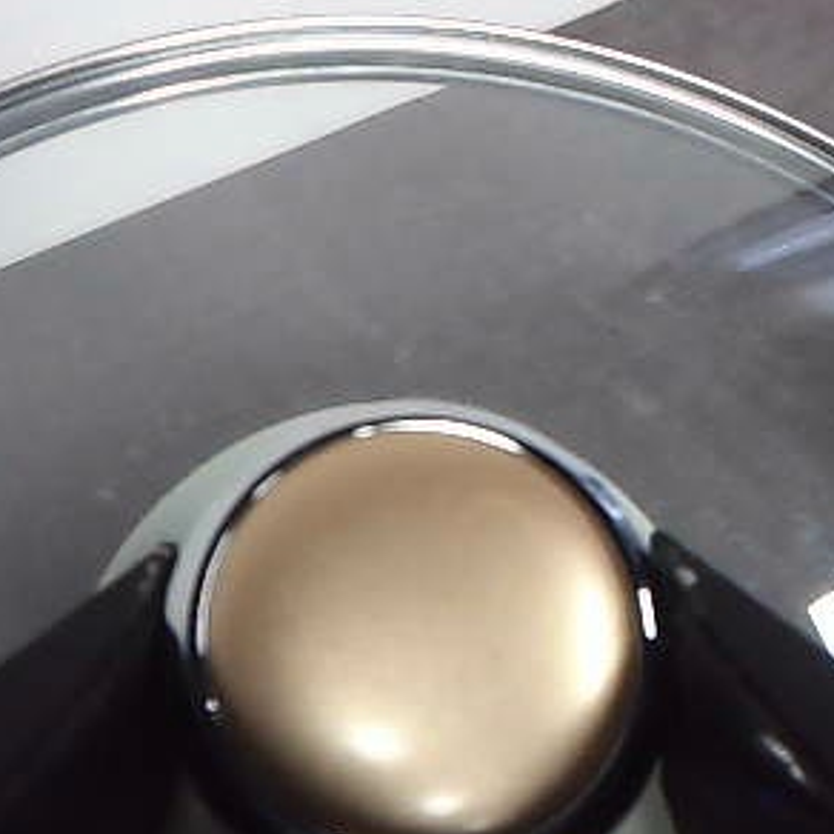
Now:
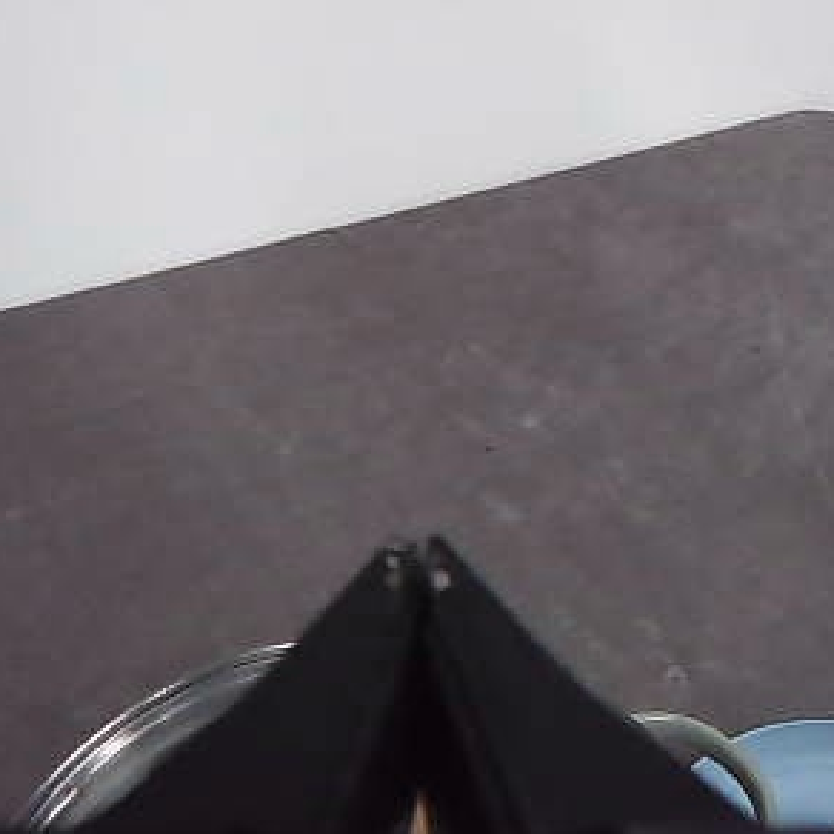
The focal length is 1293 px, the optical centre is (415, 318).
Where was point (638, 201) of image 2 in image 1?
[755, 11]
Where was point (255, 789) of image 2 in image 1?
on the gripper
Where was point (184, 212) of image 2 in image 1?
[266, 97]
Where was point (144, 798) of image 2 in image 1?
on the gripper
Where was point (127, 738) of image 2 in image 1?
hidden
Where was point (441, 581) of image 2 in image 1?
on the gripper
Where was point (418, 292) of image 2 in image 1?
[523, 154]
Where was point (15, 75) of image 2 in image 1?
out of view
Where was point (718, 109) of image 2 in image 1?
out of view
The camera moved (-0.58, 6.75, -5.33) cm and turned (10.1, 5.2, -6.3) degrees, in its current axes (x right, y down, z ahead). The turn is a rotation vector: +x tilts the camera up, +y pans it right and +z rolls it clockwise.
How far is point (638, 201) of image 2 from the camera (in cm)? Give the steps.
Match in image 1: (755, 11)
Lens distortion: small
Without the rotation = (755, 11) rotated by (-10.1, -5.2, 6.3) degrees = (644, 279)
Shift in y = 279 - 201 = 78 px
Pixels from centre = 279 - 318 = -39 px
Depth = (focal length × move down - pixels from centre × move ahead) / shift = (1293 × 6.75 - (-39) × (-5.33)) / 78 = (8727.75 - 207.87) / 78 = 8519.88 / 78 = 109.2 cm
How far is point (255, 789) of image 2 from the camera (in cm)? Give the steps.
Match in image 1: it moves with the camera, so can't triangulate
Depth ≈ 8.2 cm
